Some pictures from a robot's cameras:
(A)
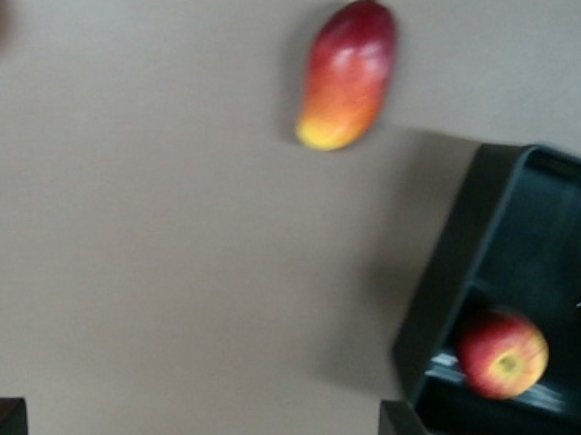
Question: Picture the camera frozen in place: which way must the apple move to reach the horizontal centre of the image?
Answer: Left

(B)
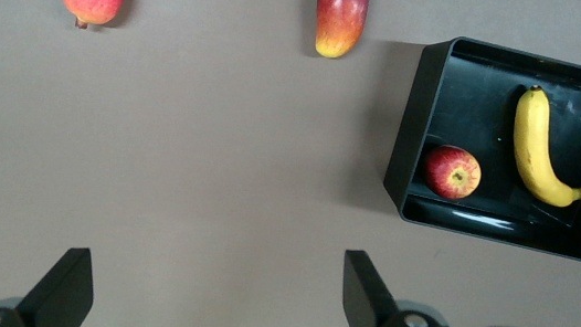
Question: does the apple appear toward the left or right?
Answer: Right

